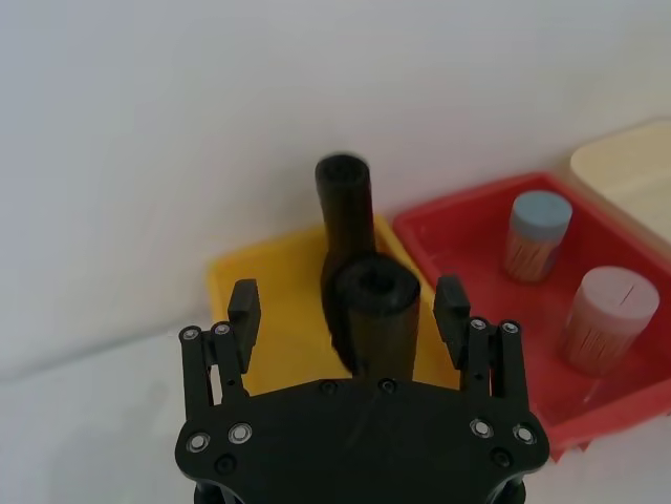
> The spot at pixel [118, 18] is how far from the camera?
That's 246 mm.
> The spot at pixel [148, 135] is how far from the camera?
That's 299 mm.
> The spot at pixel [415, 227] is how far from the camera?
That's 439 mm.
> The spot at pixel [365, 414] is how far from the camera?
That's 112 mm.
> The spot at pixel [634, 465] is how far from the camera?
That's 305 mm.
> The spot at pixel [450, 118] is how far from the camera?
That's 387 mm.
